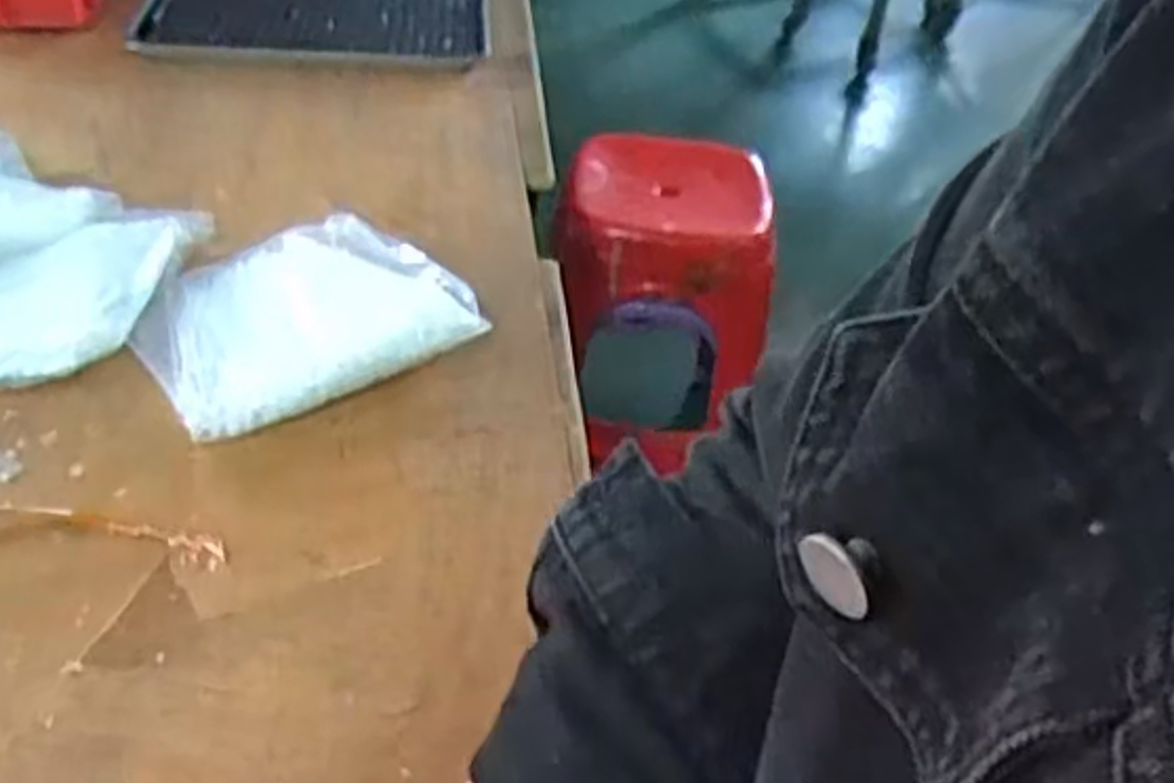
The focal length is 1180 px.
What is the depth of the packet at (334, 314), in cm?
88.1
